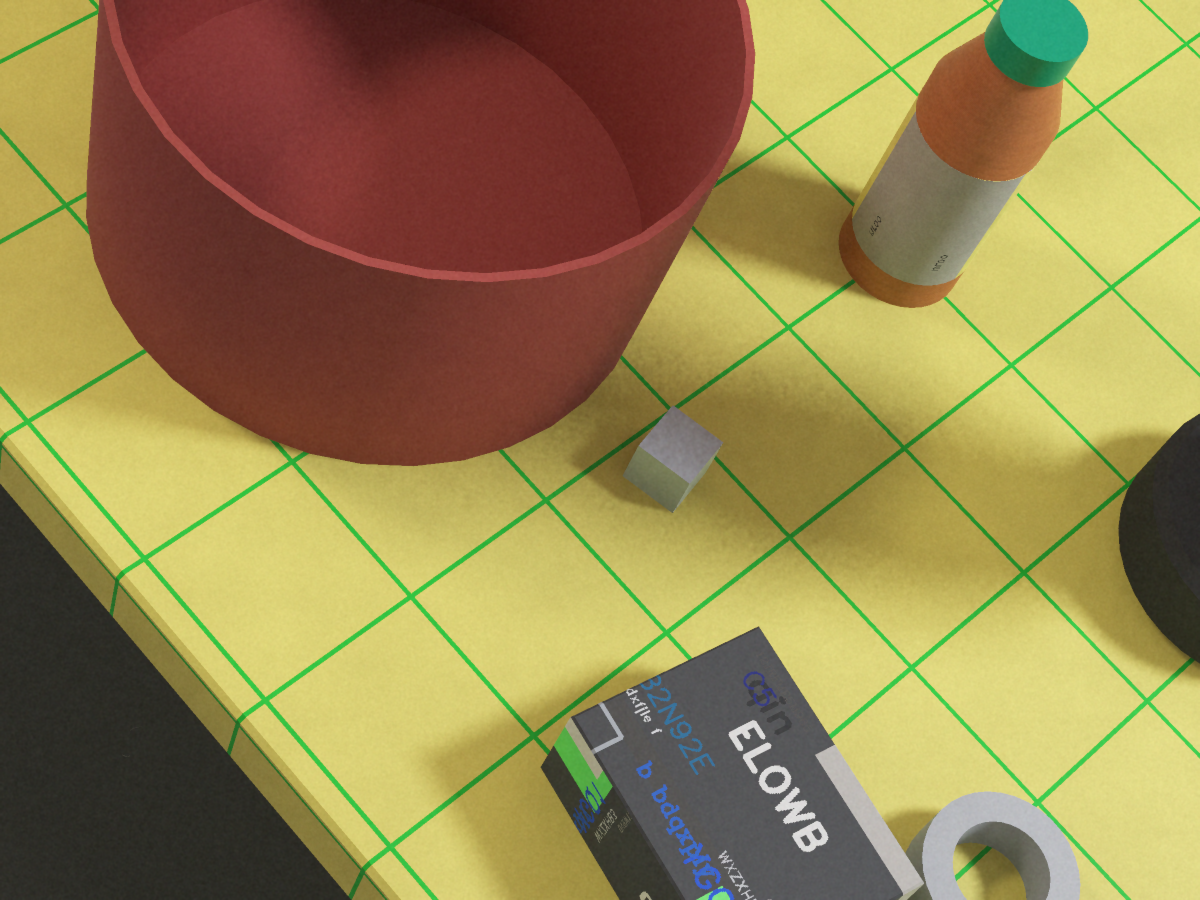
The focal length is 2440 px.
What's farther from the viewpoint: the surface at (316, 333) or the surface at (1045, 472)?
The surface at (1045, 472).
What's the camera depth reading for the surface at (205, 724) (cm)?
75.8 centimeters.
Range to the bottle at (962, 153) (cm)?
79.7 centimeters.
